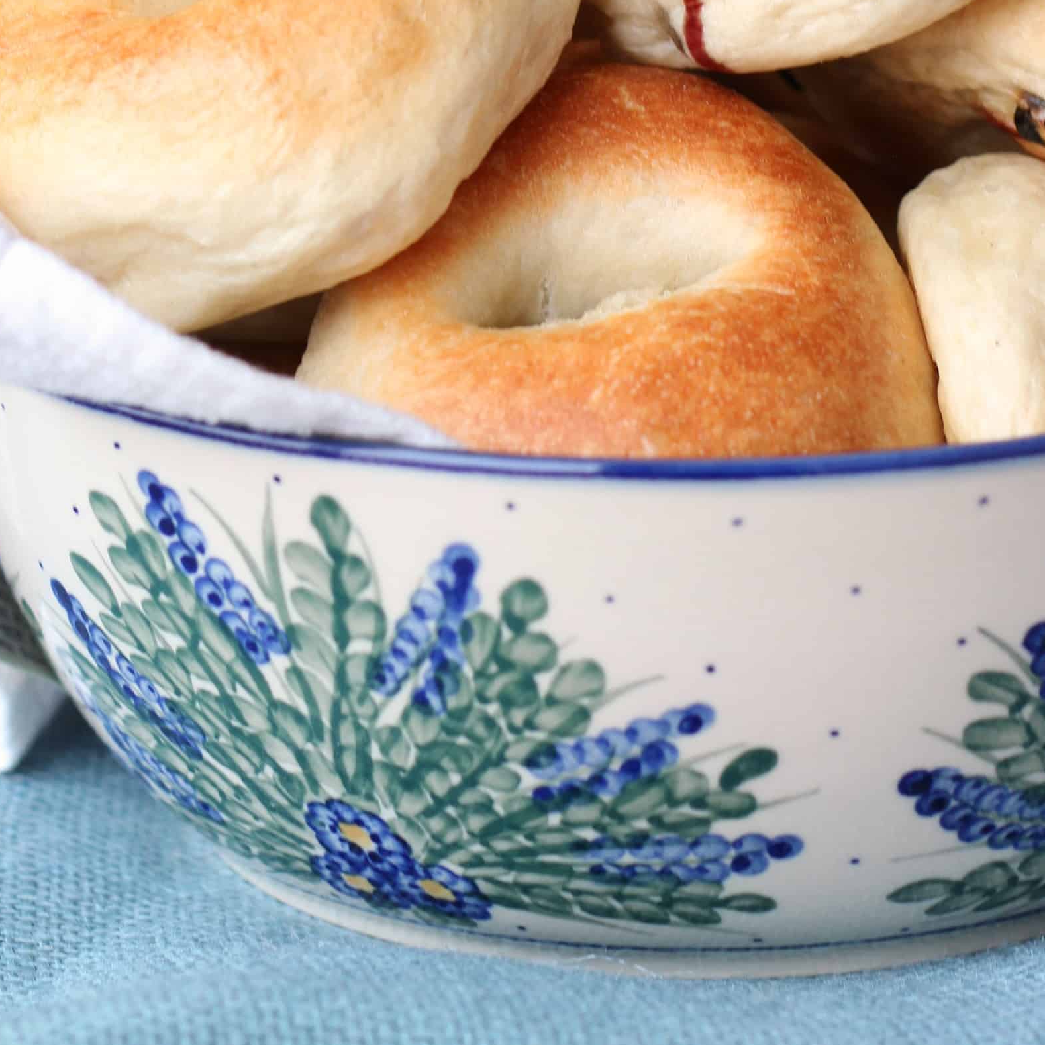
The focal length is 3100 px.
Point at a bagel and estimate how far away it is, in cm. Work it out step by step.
Pixel: (640, 290)
Opposite edges: (333, 290), (908, 296)
Span in pixels = √((908 - 333)² + (296 - 290)²) = 575 px
Real span ≈ 9.0 cm
Distance from the camera = focal length · real span / span in pixels = 3100 · 9.0 / 575 = 48.5 cm
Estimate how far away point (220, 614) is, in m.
0.463
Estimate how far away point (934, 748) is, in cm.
45.4
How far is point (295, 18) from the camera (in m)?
0.478
